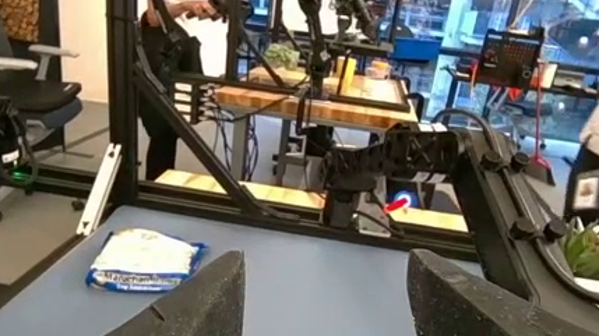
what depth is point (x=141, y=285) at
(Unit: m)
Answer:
0.537
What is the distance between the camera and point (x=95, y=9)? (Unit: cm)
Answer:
292.7
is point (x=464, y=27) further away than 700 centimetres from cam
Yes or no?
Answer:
no
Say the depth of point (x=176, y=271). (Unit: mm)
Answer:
549
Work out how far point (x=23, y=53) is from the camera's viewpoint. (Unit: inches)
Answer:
105.2
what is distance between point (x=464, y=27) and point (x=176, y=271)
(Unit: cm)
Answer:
334.1
